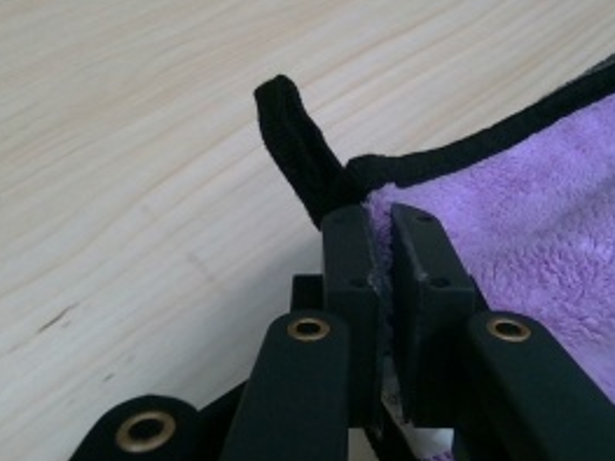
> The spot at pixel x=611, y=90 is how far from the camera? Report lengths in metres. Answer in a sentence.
In camera coordinates, the spot at pixel x=611, y=90 has a depth of 0.207 metres.
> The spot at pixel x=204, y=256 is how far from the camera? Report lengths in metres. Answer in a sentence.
In camera coordinates, the spot at pixel x=204, y=256 has a depth of 0.175 metres.
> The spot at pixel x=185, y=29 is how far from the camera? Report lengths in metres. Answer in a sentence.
In camera coordinates, the spot at pixel x=185, y=29 has a depth of 0.233 metres.
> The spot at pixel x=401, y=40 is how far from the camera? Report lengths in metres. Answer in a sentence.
In camera coordinates, the spot at pixel x=401, y=40 has a depth of 0.234 metres.
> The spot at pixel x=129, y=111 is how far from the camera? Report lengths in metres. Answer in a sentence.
In camera coordinates, the spot at pixel x=129, y=111 has a depth of 0.206 metres.
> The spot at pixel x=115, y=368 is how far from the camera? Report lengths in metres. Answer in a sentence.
In camera coordinates, the spot at pixel x=115, y=368 has a depth of 0.155 metres.
